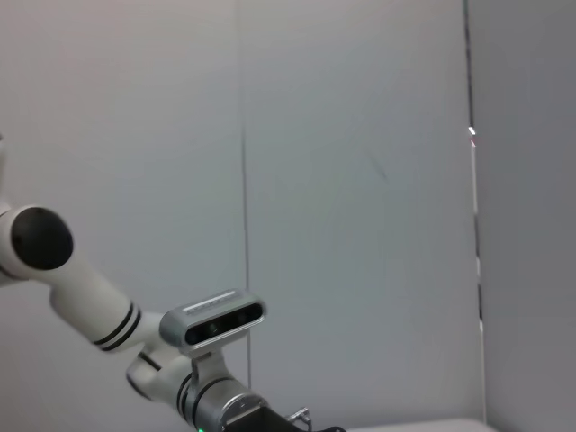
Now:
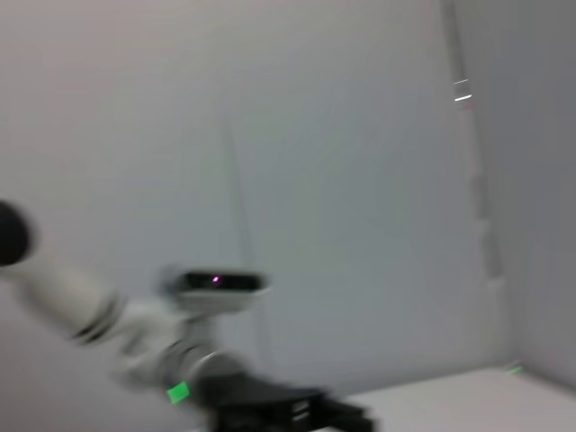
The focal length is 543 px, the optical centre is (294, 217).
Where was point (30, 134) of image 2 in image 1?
[62, 148]
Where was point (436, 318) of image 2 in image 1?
[428, 359]
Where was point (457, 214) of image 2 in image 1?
[458, 261]
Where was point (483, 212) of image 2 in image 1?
[483, 262]
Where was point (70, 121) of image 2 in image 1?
[101, 140]
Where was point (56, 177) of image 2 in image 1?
[82, 191]
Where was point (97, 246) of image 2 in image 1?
[113, 259]
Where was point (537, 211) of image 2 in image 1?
[534, 269]
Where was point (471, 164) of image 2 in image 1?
[475, 214]
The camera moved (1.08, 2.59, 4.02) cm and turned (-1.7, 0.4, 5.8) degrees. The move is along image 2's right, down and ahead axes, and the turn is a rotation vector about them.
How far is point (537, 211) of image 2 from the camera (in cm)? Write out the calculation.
Match in image 1: (534, 269)
Lens distortion: small
Without the rotation = (534, 269) rotated by (1.7, -0.4, -5.8) degrees = (532, 228)
Shift in y = 228 - 211 = 17 px
Pixels from centre = 228 - 217 = 11 px
Depth = (focal length · move down - pixels from centre · move ahead) / shift = (543 · 2.59 - 11 · 4.02) / 17 = (1406.37 - 44.22) / 17 = 1362.15 / 17 = 80.1 cm
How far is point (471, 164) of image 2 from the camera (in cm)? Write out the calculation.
Match in image 1: (475, 214)
Lens distortion: small
Without the rotation = (475, 214) rotated by (1.7, -0.4, -5.8) degrees = (469, 180)
Shift in y = 180 - 164 = 16 px
Pixels from centre = 180 - 217 = -37 px
Depth = (focal length · move down - pixels from centre · move ahead) / shift = (543 · 2.59 - (-37) · 4.02) / 16 = (1406.37 - (-148.74)) / 16 = 1555.11 / 16 = 97.2 cm
